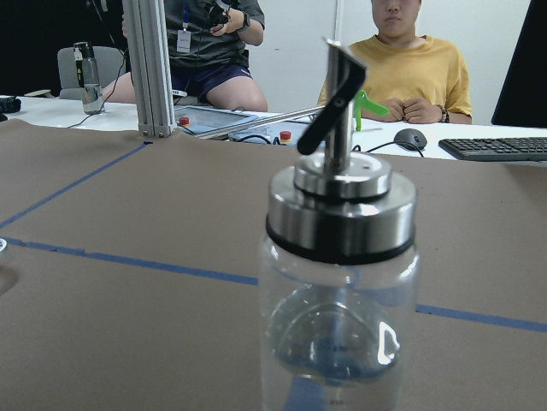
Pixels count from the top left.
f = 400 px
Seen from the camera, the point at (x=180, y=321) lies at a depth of 312 millimetres.
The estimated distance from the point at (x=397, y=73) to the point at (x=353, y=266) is 1488 millimetres.
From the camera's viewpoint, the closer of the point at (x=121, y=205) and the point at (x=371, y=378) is the point at (x=371, y=378).
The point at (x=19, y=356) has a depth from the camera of 280 millimetres.
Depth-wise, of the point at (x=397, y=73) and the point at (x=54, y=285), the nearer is the point at (x=54, y=285).
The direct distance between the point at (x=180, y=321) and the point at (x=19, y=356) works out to 113 millimetres.
